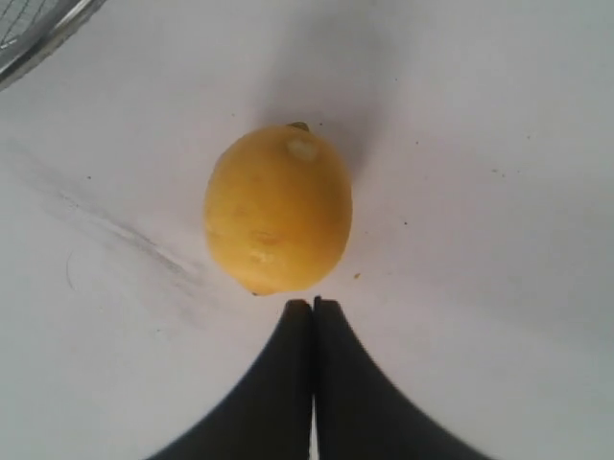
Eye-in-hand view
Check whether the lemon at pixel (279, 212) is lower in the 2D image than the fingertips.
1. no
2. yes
1.

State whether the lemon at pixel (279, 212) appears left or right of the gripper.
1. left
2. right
1.

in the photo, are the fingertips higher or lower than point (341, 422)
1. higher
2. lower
1.

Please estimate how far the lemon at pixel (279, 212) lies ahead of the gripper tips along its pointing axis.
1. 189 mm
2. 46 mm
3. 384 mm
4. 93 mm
2.

